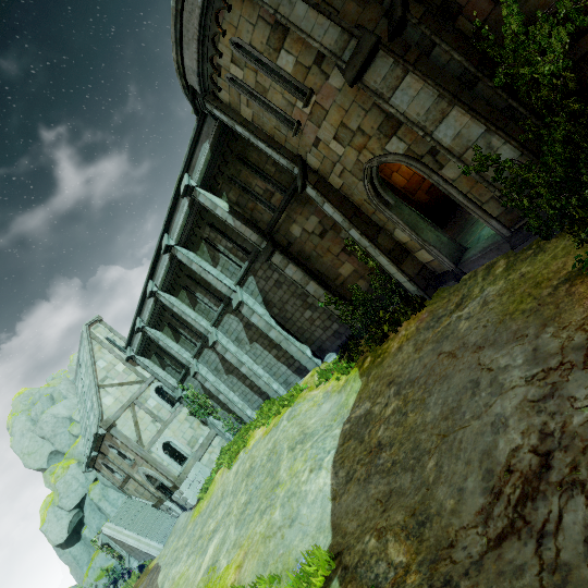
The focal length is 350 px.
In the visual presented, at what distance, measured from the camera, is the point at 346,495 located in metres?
7.31

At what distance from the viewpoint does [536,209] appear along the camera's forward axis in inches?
280

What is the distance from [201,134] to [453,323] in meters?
11.4

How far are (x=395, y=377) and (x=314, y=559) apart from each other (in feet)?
14.6

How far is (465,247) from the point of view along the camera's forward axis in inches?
401

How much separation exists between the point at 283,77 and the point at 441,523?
9962 millimetres

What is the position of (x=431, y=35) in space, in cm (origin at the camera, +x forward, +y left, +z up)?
(686, -273, 516)

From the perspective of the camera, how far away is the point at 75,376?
2865 centimetres

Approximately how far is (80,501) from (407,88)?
38969 mm

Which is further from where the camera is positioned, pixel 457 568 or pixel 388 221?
pixel 388 221

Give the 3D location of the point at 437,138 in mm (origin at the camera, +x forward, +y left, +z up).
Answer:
(7452, -3042, 3329)

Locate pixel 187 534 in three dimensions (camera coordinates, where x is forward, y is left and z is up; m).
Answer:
(18.52, 5.60, -12.52)

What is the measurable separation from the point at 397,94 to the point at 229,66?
16.2ft

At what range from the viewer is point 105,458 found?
24.5m

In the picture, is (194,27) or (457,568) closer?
(457,568)

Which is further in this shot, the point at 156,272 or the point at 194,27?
the point at 156,272

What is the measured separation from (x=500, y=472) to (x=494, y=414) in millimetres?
943

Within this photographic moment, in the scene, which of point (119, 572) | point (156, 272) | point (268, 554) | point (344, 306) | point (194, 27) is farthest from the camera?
point (119, 572)

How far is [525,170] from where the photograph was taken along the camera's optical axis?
21.8ft

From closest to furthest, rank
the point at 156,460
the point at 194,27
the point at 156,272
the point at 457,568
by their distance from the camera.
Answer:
the point at 457,568 → the point at 194,27 → the point at 156,272 → the point at 156,460

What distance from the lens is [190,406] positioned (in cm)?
2379

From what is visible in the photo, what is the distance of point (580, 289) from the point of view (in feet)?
18.3

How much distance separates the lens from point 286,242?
576 inches
